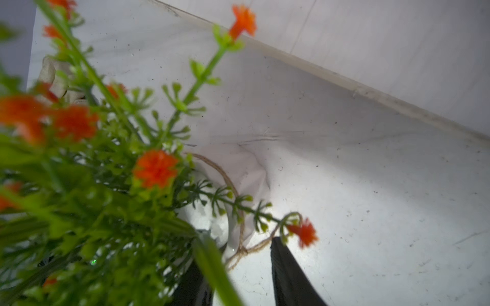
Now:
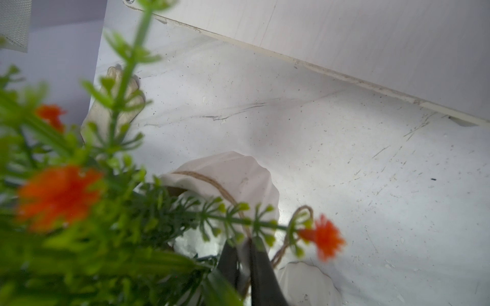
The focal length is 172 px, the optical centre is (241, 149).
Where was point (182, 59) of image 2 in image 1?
[153, 55]
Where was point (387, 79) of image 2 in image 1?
out of view
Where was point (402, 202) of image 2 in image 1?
out of view
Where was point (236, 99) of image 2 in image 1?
[234, 124]
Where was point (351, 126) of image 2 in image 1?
[420, 190]
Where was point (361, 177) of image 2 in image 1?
[430, 270]
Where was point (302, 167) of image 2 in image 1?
[333, 240]
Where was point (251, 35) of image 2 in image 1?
[274, 29]
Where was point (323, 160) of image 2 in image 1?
[368, 236]
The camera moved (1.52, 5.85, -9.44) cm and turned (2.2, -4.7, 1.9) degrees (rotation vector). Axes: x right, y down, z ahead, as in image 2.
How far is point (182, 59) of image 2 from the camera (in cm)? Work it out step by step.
Match in image 1: (153, 55)
Lens distortion: small, but non-square pixels can throw off triangulation
Depth by eye ≈ 32.0 cm
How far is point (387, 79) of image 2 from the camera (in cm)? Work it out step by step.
Match in image 1: out of view, so can't triangulate
Depth by eye ≈ 14.9 cm
